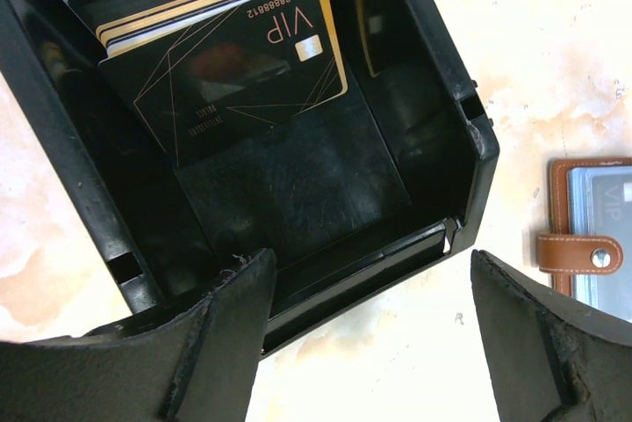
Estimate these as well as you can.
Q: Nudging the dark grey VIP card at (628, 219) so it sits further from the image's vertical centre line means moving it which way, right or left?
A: Right
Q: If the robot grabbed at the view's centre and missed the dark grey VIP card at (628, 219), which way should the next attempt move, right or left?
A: Right
